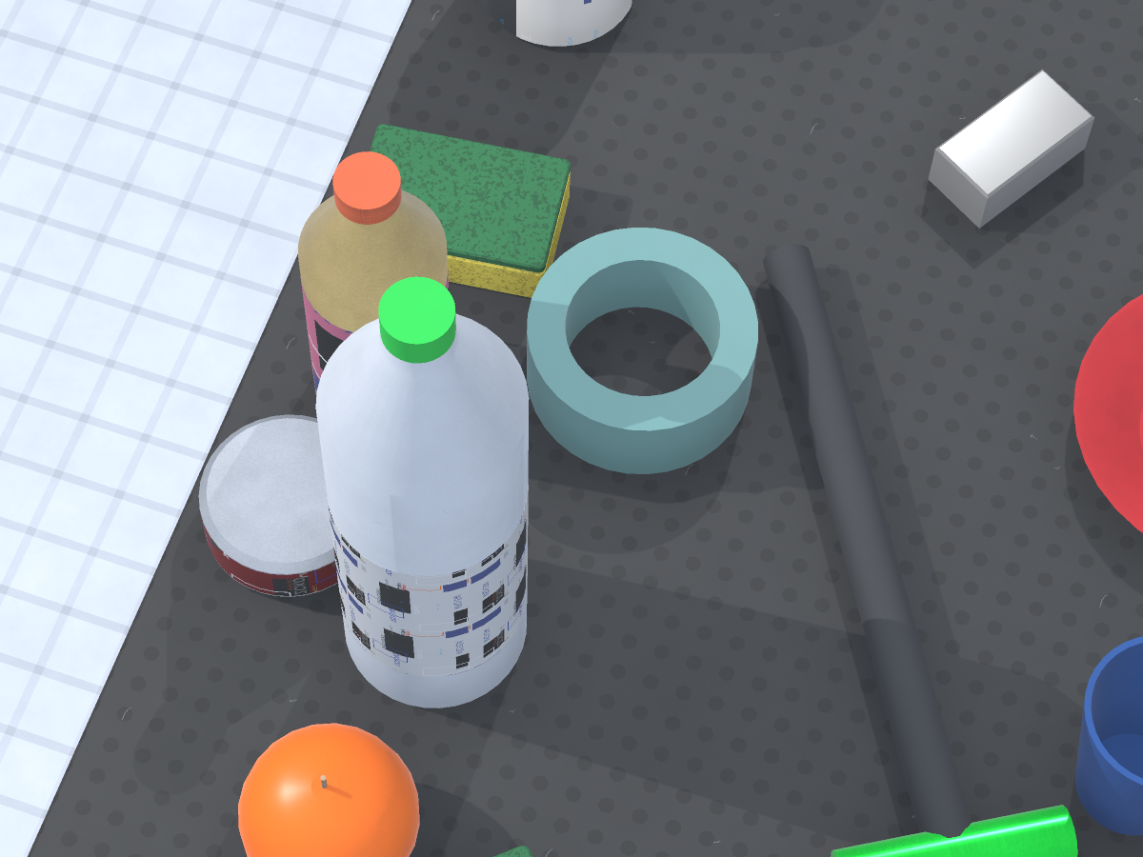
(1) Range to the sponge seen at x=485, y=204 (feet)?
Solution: 5.0
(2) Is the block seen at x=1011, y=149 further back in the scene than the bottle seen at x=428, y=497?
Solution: Yes.
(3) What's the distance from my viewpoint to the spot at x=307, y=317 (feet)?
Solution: 4.6
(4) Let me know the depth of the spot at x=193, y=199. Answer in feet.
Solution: 7.9
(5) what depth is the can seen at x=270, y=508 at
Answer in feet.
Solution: 4.7
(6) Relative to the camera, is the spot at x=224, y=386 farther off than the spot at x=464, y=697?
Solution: Yes.
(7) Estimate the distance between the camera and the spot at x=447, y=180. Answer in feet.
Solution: 5.0
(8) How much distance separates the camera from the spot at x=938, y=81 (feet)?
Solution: 5.2
